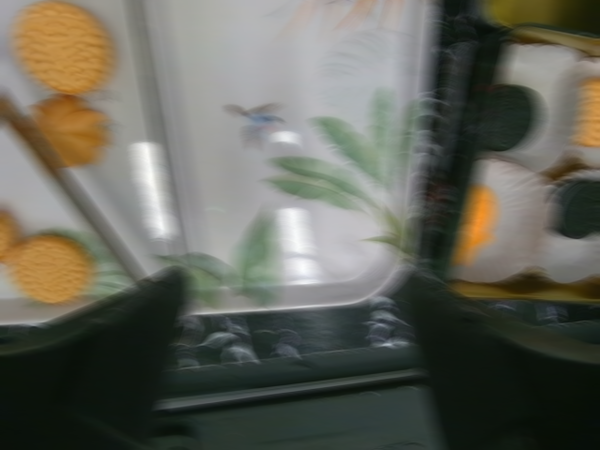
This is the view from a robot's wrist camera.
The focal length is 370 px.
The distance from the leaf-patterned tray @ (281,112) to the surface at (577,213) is 23.8cm.
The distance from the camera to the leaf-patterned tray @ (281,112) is 23.9cm.
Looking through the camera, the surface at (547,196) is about 25.4cm away.
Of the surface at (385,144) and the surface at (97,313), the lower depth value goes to the surface at (97,313).
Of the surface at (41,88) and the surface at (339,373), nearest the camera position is the surface at (41,88).
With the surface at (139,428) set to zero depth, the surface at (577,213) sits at 17.6cm.
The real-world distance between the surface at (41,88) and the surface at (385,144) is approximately 21.6cm.
